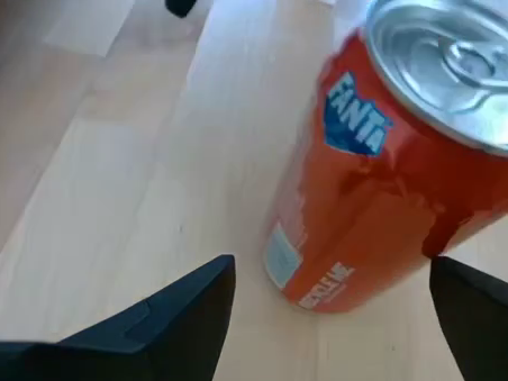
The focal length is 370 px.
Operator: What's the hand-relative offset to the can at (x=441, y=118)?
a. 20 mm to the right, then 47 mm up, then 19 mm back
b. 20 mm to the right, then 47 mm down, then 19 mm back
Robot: a
